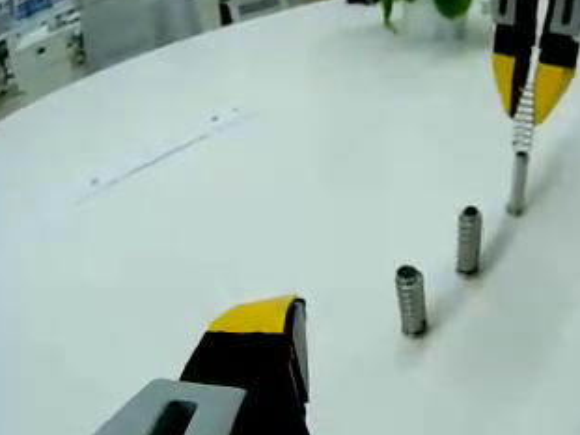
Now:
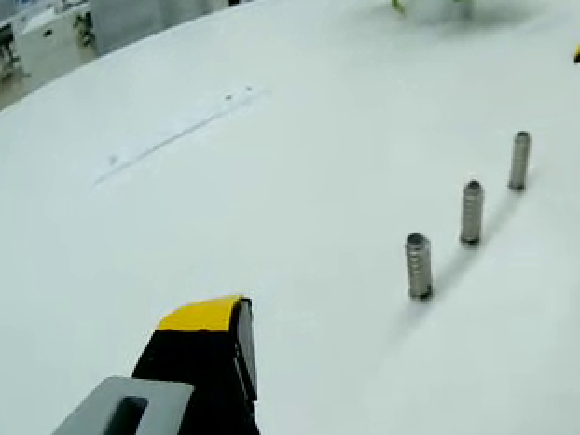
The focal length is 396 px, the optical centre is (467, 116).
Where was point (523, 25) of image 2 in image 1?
hidden
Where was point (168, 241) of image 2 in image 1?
[150, 267]
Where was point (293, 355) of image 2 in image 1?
hidden
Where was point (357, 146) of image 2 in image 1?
[347, 171]
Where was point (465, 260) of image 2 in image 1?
[462, 292]
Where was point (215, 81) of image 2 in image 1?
[204, 102]
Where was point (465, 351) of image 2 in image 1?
[463, 390]
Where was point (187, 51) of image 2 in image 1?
[177, 71]
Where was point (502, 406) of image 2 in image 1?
out of view
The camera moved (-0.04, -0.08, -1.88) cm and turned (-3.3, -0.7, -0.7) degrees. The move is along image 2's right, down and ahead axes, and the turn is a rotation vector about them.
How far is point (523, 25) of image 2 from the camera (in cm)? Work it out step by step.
Same point in image 1: hidden, so can't triangulate
Depth ≈ 79.4 cm
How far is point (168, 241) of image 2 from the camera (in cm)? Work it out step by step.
Same point in image 1: (150, 267)
Lens distortion: too large to triangulate
Depth ≈ 26.4 cm
